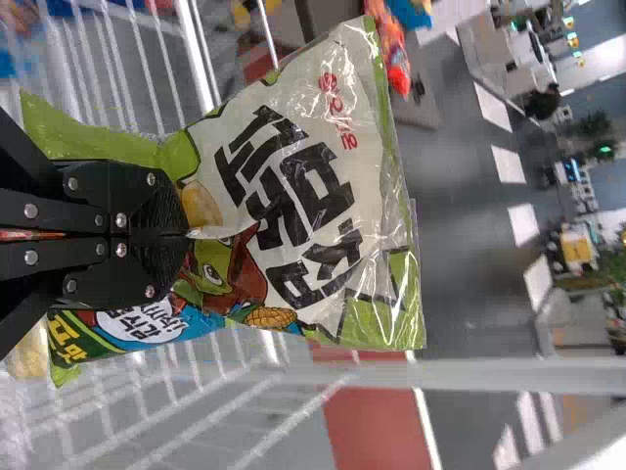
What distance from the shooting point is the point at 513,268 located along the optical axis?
4.844 metres

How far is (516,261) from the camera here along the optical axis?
197.93 inches

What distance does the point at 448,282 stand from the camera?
3293mm

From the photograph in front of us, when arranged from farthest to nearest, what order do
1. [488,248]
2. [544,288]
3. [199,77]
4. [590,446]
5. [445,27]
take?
[544,288] > [488,248] > [445,27] > [199,77] > [590,446]

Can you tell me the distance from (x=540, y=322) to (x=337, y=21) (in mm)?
5415

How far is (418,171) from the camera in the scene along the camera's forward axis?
3.306 m

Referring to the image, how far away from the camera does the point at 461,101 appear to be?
15.499ft

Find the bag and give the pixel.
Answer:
(303, 196)

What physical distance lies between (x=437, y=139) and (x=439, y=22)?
5.766ft

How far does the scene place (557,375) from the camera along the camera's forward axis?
0.749 feet

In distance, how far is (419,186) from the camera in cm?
326.1

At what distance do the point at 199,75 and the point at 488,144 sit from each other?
5550 mm

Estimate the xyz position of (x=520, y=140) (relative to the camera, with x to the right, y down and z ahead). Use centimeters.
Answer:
(370.2, -168.3, 696.8)

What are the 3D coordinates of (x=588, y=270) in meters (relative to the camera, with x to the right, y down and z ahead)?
(4.582, 0.643, 6.458)

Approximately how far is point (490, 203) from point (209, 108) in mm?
4915

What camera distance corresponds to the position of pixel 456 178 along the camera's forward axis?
3.983m

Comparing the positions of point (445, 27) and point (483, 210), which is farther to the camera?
point (483, 210)

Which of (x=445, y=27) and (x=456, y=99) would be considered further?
(x=456, y=99)
